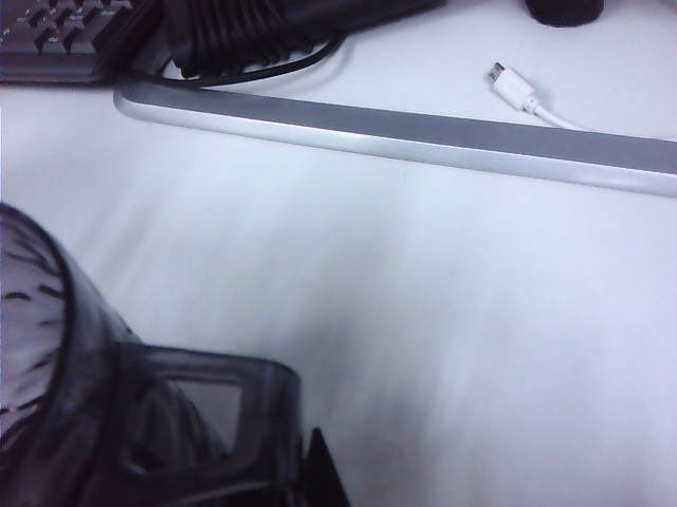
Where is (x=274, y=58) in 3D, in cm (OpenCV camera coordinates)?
(-3.6, -9.8, 24.5)

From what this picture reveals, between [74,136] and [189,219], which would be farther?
[74,136]

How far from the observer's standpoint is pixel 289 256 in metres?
0.190

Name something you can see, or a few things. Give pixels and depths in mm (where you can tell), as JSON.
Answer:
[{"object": "white plug lead", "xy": [507, 81], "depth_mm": 212}, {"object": "black cup", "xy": [62, 401]}]

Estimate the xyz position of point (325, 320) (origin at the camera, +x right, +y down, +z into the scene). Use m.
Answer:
(-0.007, 0.025, 0.171)

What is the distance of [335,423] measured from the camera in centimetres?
15.1

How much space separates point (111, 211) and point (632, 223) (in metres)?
0.214

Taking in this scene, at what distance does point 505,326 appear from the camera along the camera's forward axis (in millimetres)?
158

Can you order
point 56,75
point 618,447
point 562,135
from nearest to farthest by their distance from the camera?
point 618,447
point 562,135
point 56,75

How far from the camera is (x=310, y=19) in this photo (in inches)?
9.33

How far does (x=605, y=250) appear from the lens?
0.166m

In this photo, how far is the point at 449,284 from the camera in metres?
0.170

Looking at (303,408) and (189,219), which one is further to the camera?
(189,219)

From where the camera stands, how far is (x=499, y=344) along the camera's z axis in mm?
155

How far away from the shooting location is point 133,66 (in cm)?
25.2

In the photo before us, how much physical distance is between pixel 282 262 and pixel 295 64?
0.106 metres

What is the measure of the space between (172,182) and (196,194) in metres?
0.016

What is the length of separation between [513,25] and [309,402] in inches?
7.96
